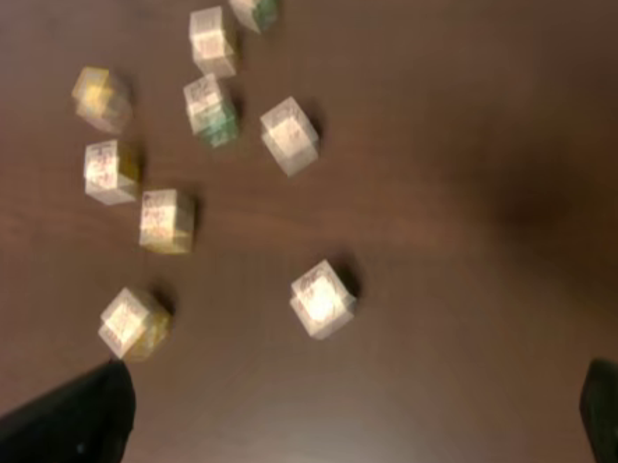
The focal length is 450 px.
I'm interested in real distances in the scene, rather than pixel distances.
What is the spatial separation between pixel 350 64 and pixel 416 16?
0.236 feet

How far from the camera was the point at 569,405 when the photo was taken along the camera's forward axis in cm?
26.6

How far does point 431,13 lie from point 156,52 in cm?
26.8

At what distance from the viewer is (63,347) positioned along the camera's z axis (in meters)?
0.385

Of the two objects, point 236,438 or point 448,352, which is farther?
point 236,438

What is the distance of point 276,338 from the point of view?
335 mm

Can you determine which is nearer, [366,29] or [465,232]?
[465,232]

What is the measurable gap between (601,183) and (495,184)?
0.072 m

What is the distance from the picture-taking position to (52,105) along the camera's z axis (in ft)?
1.575

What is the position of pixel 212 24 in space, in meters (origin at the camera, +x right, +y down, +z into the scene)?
(-0.085, -0.186, 0.415)

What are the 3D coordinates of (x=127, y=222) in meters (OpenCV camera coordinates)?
(-0.155, -0.008, 0.406)

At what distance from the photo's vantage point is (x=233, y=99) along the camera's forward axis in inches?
16.38

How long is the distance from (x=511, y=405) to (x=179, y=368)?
9.36 inches

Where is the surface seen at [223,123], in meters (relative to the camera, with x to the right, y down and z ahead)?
(-0.069, -0.089, 0.381)

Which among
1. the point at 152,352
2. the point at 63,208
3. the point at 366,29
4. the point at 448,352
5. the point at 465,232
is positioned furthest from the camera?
the point at 63,208

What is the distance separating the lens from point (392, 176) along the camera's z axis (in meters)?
0.348

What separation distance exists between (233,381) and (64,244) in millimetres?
205

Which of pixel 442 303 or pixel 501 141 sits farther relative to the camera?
pixel 501 141

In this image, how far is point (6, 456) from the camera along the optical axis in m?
0.066

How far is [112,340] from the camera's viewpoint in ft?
1.114

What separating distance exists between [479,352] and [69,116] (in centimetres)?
43.6

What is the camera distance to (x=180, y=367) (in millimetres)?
350

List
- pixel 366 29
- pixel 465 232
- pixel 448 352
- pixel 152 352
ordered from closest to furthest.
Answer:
pixel 448 352 < pixel 465 232 < pixel 152 352 < pixel 366 29
